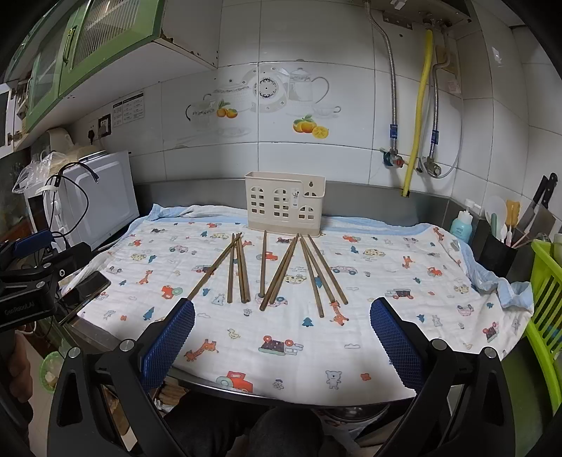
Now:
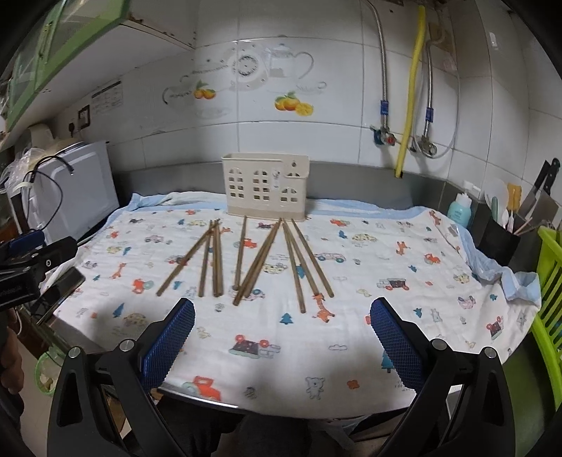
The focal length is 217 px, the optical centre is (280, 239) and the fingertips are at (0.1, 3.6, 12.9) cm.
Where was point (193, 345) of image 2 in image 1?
[224, 345]
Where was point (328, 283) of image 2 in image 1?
[342, 292]
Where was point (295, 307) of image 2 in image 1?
[314, 312]
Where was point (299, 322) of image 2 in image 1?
[318, 325]
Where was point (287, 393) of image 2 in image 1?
[310, 384]
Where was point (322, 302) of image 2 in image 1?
[338, 308]
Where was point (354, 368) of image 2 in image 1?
[366, 364]
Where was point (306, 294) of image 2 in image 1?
[323, 301]
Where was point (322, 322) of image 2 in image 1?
[338, 325]
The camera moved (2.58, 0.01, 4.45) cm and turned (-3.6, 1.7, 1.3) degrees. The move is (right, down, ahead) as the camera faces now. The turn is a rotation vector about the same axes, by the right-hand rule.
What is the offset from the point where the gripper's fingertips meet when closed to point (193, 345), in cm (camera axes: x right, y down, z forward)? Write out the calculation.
Same point in image 1: (224, 345)
Lens distortion: too large to triangulate
Estimated depth ≈ 22.8 cm
Right of the camera ≈ -10.8 cm
Down from the camera ≈ 13.1 cm
Offset = (right, down, depth) − fingertips = (-10.8, 13.1, 22.8) − (0.1, 3.6, 12.9) = (-10.9, 9.5, 9.9) cm
Between the fingers? no
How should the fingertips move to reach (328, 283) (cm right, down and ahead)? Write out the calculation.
Same point in image 1: (342, 292)
Lens distortion: small
Without the rotation = (342, 292) rotated by (3.6, -1.7, -1.3) degrees = (335, 276)
Parallax in x = 335 − 328 = 7 px, too small to triangulate
Estimated depth ≈ 32.3 cm
Right of the camera ≈ 7.3 cm
Down from the camera ≈ 6.8 cm
Offset = (right, down, depth) − fingertips = (7.3, 6.8, 32.3) − (0.1, 3.6, 12.9) = (7.2, 3.2, 19.4) cm
Between the fingers? no
